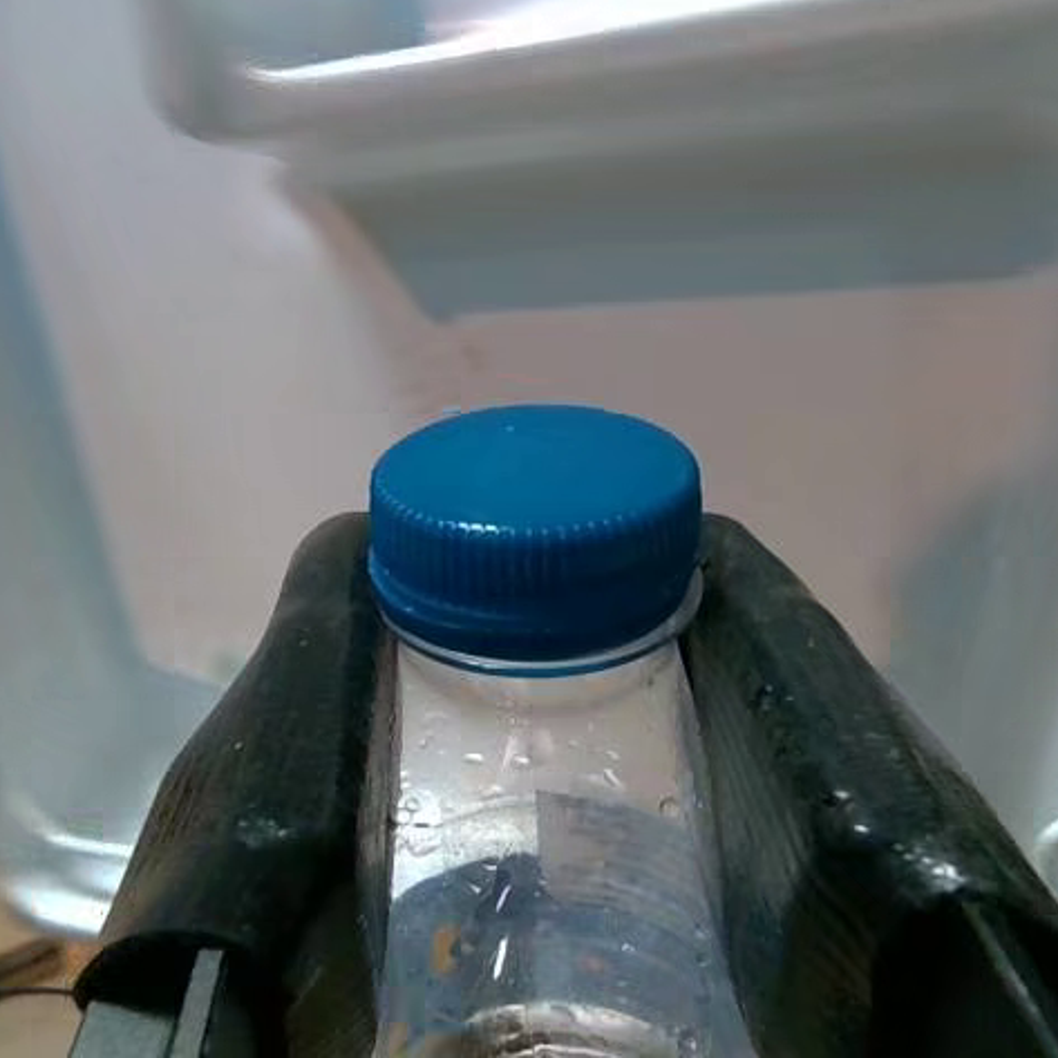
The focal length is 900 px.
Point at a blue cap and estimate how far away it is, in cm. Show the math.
Position in the image: (533, 526)
Edge pixels: (372, 533), (698, 533)
Apparent size = 698 - 372 = 326 px
Physical size ≈ 2.7 cm
Distance from the camera = focal length × physical size / apparent size = 900 × 2.7 / 326 = 7.5 cm
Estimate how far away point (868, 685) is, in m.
0.066
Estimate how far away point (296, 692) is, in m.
0.066
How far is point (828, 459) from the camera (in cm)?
20.9
